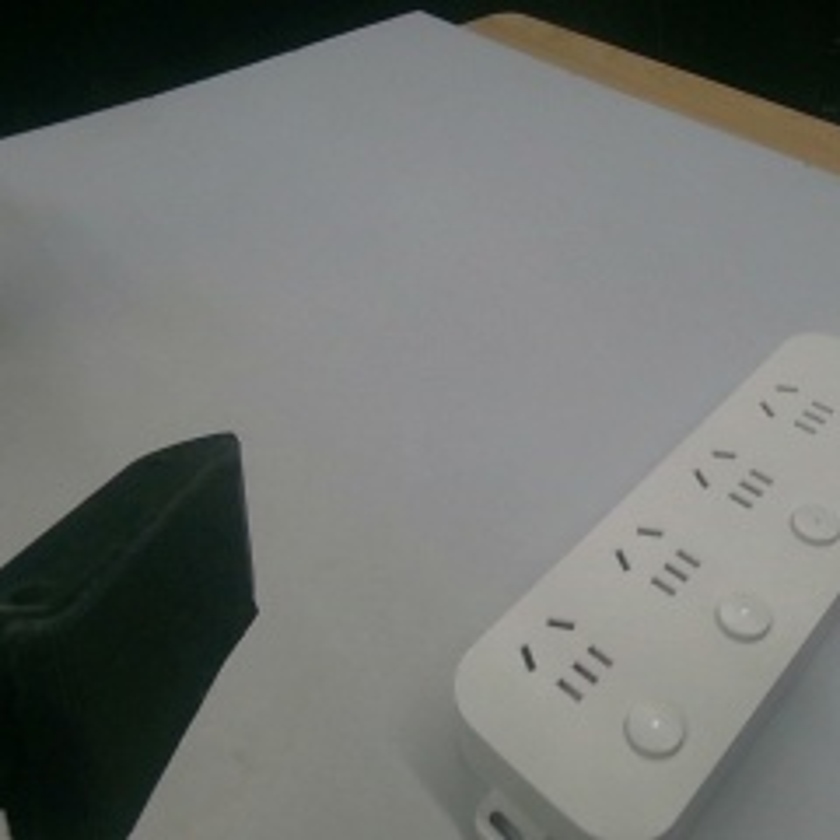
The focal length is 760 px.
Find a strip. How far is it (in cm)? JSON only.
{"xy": [701, 579], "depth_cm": 21.8}
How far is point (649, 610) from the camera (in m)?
0.213
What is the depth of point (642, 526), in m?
0.233
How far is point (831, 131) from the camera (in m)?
0.486
